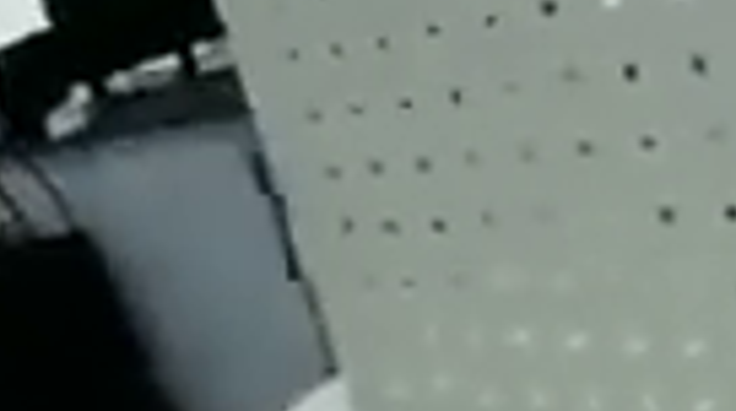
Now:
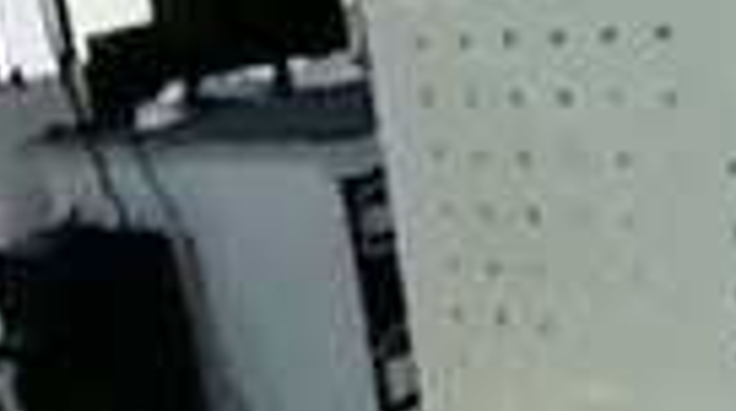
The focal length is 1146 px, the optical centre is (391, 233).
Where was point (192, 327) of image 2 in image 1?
[133, 327]
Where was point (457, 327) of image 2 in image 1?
[348, 241]
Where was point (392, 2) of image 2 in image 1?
out of view
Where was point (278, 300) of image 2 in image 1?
[217, 284]
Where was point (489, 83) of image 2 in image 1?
out of view
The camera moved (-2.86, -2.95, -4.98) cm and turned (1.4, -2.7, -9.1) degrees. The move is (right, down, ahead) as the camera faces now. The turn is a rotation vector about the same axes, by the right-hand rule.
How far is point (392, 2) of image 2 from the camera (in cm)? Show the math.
Same point in image 1: out of view, so can't triangulate
Depth ≈ 52.2 cm
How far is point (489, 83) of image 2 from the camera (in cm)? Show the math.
Same point in image 1: out of view, so can't triangulate
Depth ≈ 49.5 cm
